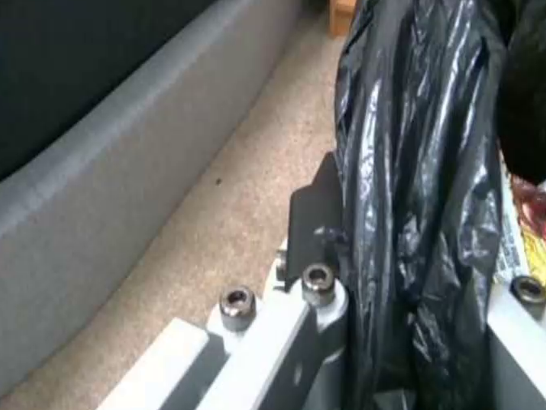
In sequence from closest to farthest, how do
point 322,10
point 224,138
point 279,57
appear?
point 224,138 → point 279,57 → point 322,10

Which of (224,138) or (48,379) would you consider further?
(224,138)

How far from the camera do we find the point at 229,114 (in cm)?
62.5

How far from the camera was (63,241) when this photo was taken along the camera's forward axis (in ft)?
1.429

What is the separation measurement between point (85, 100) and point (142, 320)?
0.200m

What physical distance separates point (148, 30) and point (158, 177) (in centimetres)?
14.0

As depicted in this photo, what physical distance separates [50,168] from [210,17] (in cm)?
27.2

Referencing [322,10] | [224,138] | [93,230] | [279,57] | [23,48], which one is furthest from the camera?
[322,10]

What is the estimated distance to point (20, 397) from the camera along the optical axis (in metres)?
0.439

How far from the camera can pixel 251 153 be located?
604mm

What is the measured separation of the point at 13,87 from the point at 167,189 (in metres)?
0.196

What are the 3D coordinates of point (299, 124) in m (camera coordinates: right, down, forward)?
(0.044, -0.098, 0.633)

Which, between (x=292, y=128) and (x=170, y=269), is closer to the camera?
(x=170, y=269)

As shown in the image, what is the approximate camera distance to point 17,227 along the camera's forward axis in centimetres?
39.6

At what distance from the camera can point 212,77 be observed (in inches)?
22.49

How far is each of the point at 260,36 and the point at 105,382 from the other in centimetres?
45.1

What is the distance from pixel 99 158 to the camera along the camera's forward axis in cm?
44.3

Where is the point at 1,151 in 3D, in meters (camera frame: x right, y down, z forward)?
(-0.265, -0.040, 0.399)

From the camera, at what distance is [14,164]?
413 mm

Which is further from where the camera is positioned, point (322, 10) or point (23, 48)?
point (322, 10)

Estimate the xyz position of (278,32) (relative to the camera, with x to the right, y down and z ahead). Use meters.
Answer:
(0.011, -0.237, 0.713)

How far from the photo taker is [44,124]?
16.80 inches

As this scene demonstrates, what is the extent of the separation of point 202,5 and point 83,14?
0.185 m
